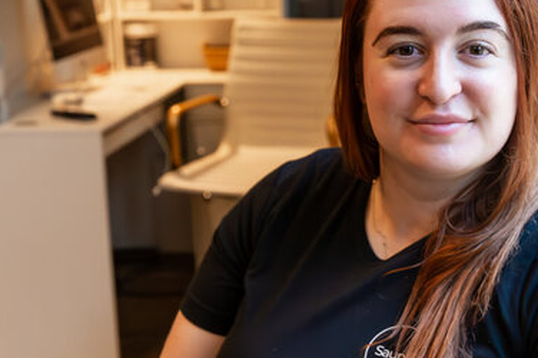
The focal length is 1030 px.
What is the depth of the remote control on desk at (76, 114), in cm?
339.1
